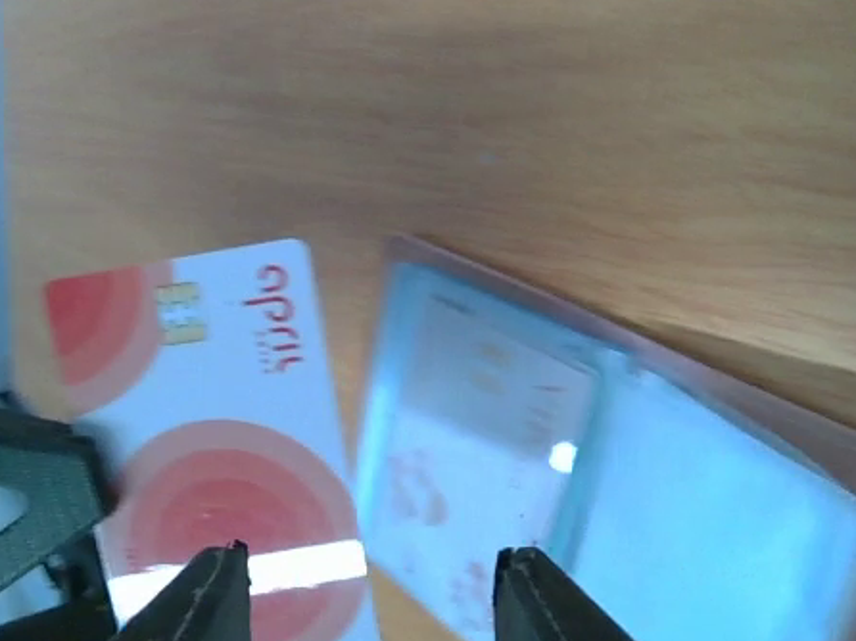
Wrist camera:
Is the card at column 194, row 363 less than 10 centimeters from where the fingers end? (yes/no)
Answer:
yes
